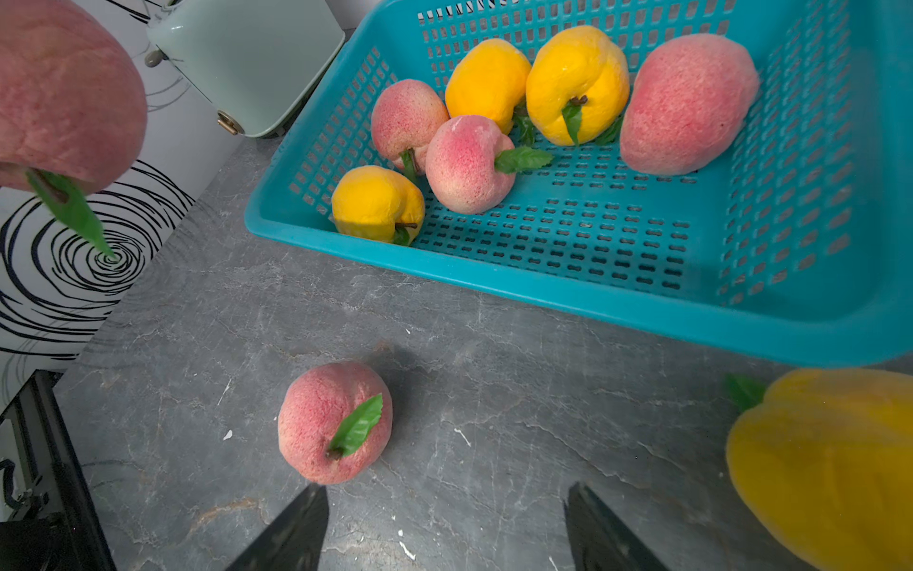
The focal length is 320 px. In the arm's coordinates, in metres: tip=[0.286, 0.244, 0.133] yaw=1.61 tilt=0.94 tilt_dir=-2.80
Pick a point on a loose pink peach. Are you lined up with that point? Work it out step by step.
Loose pink peach: at (334, 420)
Going straight down, the gripper lands at: (526, 451)
Gap right in the image ≈ -0.103 m
Gap up in the image ≈ 0.015 m
Image right, in the arm's axes = (cos(yaw), sin(yaw)) = (cos(1.61), sin(1.61)) = (-0.039, 0.999)
Image up, in the arm's axes = (-sin(yaw), cos(yaw)) = (-0.999, -0.039)
Move = gap right * image right + gap up * image up = -0.103 * (-0.039, 0.999) + 0.015 * (-0.999, -0.039) = (-0.011, -0.103) m
Goal = tip + move = (0.286, 0.244) + (-0.011, -0.103) = (0.275, 0.141) m
Length of the move = sqrt((-0.011)^2 + (-0.103)^2) = 0.104 m
Lined up (within 0.02 m)? 0.104 >= 0.02, so no
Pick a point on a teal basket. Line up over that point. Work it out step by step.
Teal basket: at (543, 291)
Going straight down, the gripper lands at: (526, 451)
Gap right in the image ≈ 0.030 m
Gap up in the image ≈ 0.059 m
Image right, in the arm's axes = (cos(yaw), sin(yaw)) = (cos(1.61), sin(1.61)) = (-0.039, 0.999)
Image up, in the arm's axes = (-sin(yaw), cos(yaw)) = (-0.999, -0.039)
Move = gap right * image right + gap up * image up = 0.030 * (-0.039, 0.999) + 0.059 * (-0.999, -0.039) = (-0.060, 0.028) m
Goal = tip + move = (0.286, 0.244) + (-0.060, 0.028) = (0.226, 0.272) m
Length of the move = sqrt((-0.060)^2 + 0.028^2) = 0.066 m
Lined up before moving (within 0.02 m)? 0.066 >= 0.02, so no
